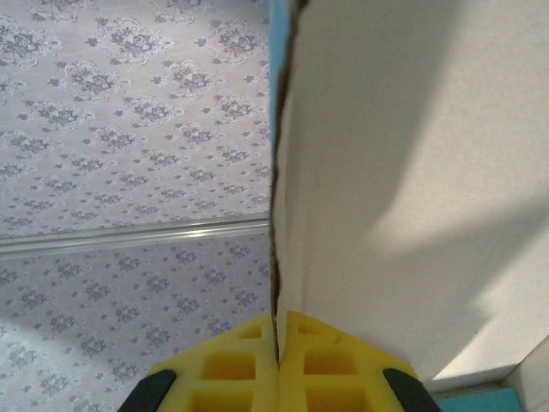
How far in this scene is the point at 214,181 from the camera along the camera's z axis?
699 mm

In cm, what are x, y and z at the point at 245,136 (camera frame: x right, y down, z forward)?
(-5.3, -12.5, 59.4)

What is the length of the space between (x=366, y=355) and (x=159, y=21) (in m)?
0.441

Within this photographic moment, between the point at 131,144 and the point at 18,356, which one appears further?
the point at 18,356

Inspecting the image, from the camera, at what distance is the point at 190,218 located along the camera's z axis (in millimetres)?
815

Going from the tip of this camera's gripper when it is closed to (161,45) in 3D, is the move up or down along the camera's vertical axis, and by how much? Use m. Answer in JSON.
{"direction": "up", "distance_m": 0.239}

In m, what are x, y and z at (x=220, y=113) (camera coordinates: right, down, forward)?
(-0.088, -0.149, 0.538)

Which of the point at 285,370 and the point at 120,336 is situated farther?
the point at 120,336

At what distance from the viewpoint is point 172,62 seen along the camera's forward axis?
445mm

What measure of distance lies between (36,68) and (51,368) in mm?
568

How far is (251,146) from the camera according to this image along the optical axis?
2.033 feet

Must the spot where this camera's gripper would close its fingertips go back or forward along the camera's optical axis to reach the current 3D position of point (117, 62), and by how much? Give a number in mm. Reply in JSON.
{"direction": "forward", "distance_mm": 338}

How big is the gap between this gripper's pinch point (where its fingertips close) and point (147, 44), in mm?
434

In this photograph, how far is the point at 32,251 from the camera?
758 millimetres

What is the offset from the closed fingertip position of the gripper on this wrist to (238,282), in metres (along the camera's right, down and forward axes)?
(-0.088, 0.145, 0.696)

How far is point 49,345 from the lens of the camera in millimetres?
677

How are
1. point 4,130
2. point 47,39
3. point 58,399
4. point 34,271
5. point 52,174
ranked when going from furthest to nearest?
1. point 34,271
2. point 58,399
3. point 52,174
4. point 4,130
5. point 47,39

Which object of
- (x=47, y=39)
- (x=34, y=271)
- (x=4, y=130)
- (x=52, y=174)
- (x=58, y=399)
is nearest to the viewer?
(x=47, y=39)

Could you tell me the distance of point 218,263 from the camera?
0.808 meters

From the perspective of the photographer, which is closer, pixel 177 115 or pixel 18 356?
pixel 177 115

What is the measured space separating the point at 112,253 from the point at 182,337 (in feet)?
0.860

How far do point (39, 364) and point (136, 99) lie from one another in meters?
0.566

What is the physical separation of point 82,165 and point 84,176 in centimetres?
3.3

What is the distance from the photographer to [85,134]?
526 millimetres

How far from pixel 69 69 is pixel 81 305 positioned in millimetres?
515

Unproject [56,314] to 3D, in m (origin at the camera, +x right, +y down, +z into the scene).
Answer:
(-0.468, 0.231, 0.708)

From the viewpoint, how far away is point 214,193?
738mm
